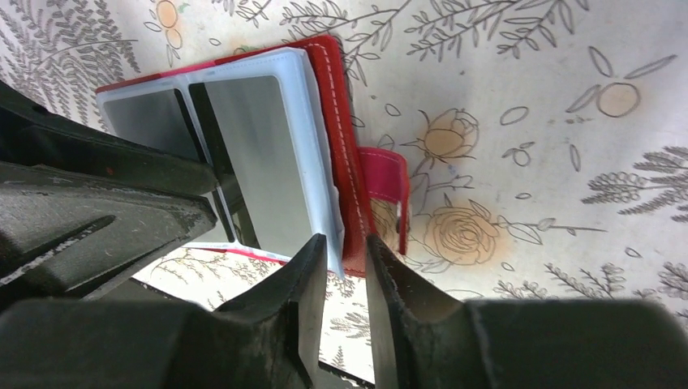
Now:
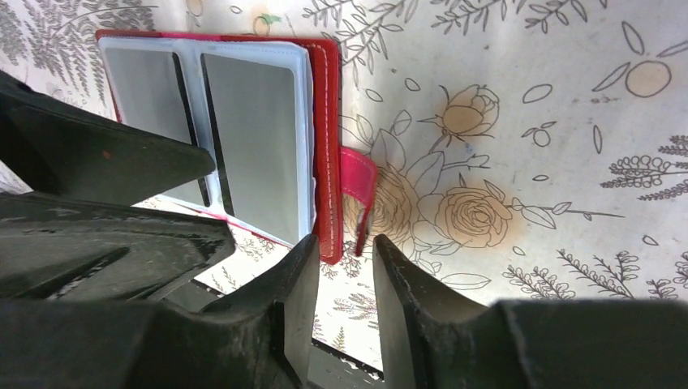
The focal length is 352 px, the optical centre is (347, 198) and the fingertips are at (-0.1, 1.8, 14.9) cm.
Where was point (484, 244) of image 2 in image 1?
[474, 261]
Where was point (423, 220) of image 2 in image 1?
[412, 239]
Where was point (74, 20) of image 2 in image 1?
[54, 55]
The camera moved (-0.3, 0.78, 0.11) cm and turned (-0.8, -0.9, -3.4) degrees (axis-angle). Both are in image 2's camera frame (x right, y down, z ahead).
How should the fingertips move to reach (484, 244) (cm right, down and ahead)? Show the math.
Same point in image 1: (474, 261)
Lens distortion: small
Corrected for the turn = (474, 261) rotated by (0.8, 0.9, 3.4) degrees = (476, 264)
Parallax in y = 264 - 244 = 20 px
Pixels from centre = 264 - 198 = 66 px
Depth = (focal length * move down - pixels from centre * move ahead) / parallax = (352 * 0.78 - 66 * 0.11) / 20 = (274.56 - 7.26) / 20 = 267.3 / 20 = 13.4 cm
Right of the camera = (x - centre x) * depth / focal length = (484 - 347) * 13.4 / 352 = 5.2 cm
Down from the camera = (y - centre y) * depth / focal length = (244 - 198) * 13.4 / 352 = 1.8 cm
Offset = (right, down, depth) - fingertips = (5.2, 1.8, 13.4) - (-0.1, 1.8, 14.9) = (5.3, 0.0, -1.5) cm
Would the fingertips close on that exact spot? no
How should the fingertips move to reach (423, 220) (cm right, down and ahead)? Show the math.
Same point in image 1: (412, 239)
Lens distortion: small
Corrected for the turn = (412, 239) rotated by (0.8, 0.9, 3.4) degrees = (415, 238)
Parallax in y = 238 - 220 = 18 px
Pixels from centre = 238 - 198 = 40 px
Depth = (focal length * move down - pixels from centre * move ahead) / parallax = (352 * 0.78 - 40 * 0.11) / 18 = (274.56 - 4.4) / 18 = 270.16 / 18 = 15.0 cm
Right of the camera = (x - centre x) * depth / focal length = (423 - 347) * 15.0 / 352 = 3.2 cm
Down from the camera = (y - centre y) * depth / focal length = (220 - 198) * 15.0 / 352 = 0.9 cm
Offset = (right, down, depth) - fingertips = (3.2, 0.9, 15.0) - (-0.1, 1.8, 14.9) = (3.3, -0.9, 0.1) cm
Would the fingertips close on that exact spot? maybe
